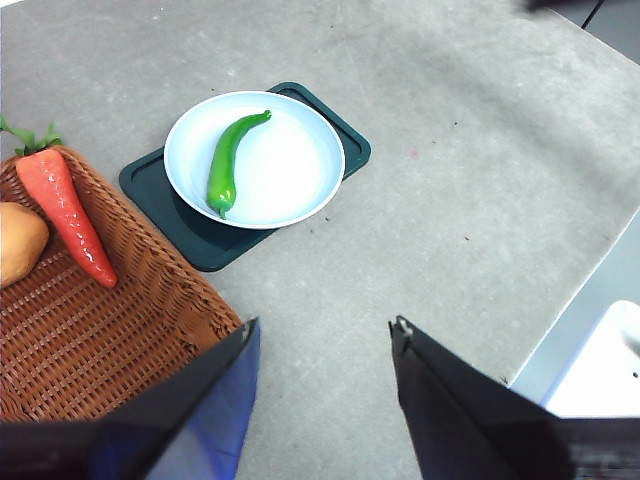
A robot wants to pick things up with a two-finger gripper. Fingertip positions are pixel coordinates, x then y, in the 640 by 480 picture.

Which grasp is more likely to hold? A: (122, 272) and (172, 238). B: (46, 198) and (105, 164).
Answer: A

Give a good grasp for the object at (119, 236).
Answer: [[80, 282], [170, 231]]

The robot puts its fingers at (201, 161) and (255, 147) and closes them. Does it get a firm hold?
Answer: Yes

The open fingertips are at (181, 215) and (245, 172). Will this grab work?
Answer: Yes

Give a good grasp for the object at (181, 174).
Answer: [[204, 160], [244, 162]]

